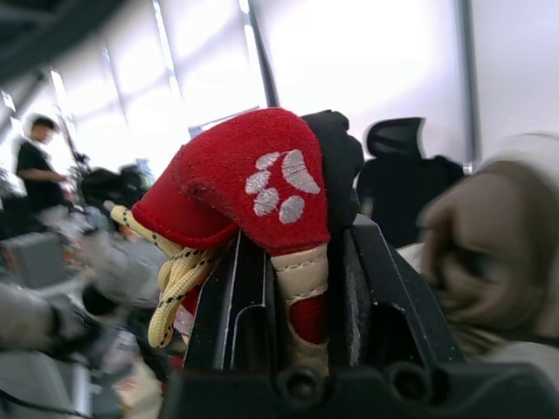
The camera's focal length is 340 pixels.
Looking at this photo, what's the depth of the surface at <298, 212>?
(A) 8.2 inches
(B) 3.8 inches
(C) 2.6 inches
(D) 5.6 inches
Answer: C
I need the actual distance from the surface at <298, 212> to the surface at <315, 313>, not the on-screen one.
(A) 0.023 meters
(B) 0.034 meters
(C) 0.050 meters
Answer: A
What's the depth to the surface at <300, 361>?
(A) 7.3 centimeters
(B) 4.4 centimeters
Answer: A
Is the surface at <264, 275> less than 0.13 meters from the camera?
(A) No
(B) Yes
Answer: B
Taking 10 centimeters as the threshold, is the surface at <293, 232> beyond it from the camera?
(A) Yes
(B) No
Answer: B
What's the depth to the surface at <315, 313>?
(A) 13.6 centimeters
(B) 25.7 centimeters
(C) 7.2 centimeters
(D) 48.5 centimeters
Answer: C
